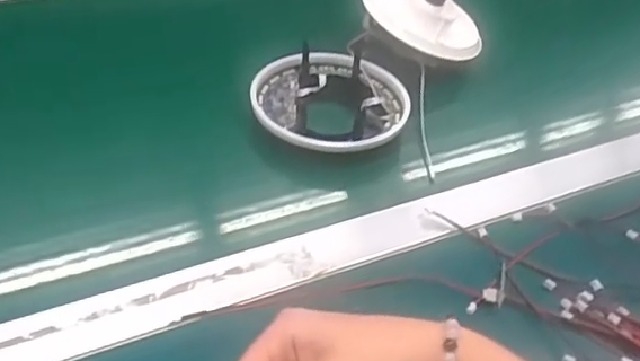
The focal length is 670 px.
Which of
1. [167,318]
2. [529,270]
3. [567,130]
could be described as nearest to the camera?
[167,318]

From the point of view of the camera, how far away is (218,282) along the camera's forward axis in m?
0.437

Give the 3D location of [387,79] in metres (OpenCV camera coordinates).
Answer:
(0.060, -0.090, 0.598)

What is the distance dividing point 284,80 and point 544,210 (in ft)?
0.808

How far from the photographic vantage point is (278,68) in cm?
59.9

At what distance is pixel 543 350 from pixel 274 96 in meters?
0.298

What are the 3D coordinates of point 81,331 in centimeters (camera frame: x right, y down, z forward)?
(-14.2, 8.9, 40.0)

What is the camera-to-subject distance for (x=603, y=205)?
0.501 meters

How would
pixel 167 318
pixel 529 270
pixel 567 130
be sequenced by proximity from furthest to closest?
pixel 567 130 → pixel 529 270 → pixel 167 318

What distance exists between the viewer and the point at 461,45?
646 mm

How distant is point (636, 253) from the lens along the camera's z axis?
19.06 inches

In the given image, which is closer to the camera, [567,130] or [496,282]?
[496,282]

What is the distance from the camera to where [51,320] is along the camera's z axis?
1.331 feet

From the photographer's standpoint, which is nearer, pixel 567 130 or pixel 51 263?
pixel 51 263

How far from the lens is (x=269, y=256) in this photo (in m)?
0.459

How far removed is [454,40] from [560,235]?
0.756 ft

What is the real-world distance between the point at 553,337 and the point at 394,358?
0.186 m

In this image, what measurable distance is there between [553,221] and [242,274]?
0.234m

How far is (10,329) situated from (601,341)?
36.2 cm

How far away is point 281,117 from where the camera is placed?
55.4cm

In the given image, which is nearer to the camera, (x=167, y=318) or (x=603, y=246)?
(x=167, y=318)

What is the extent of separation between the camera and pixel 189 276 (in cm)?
43.7

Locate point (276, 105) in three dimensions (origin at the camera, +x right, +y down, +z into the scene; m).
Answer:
(-0.037, -0.063, 0.569)
